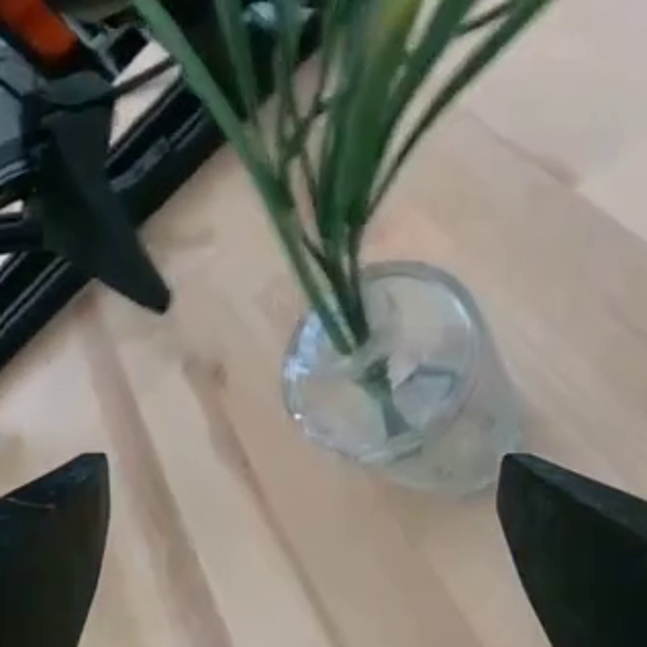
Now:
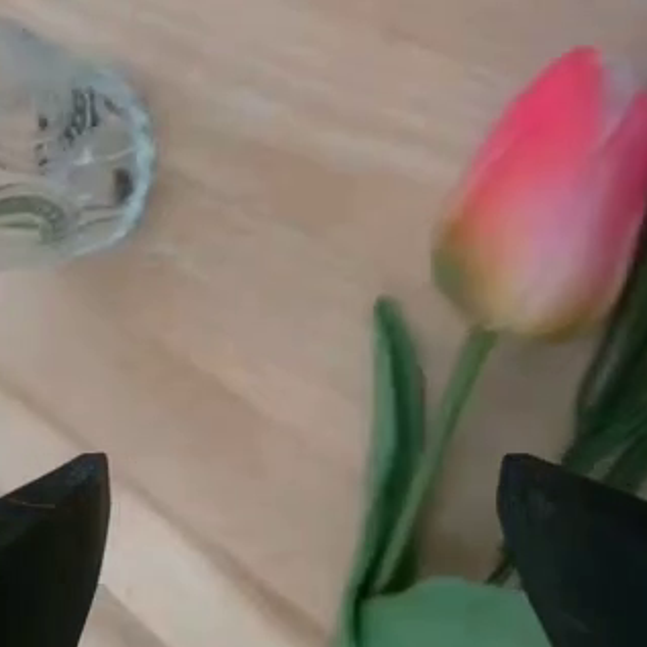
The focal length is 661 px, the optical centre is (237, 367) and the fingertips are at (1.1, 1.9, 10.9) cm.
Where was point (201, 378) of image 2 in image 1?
[462, 628]
